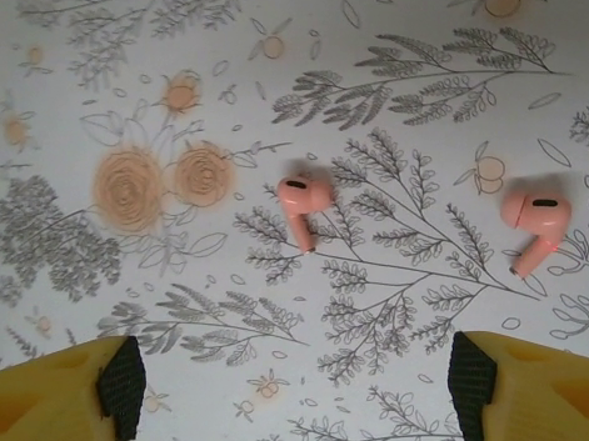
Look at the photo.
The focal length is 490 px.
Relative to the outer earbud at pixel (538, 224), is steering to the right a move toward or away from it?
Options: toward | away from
toward

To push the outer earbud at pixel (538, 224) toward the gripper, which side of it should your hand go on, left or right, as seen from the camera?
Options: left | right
right

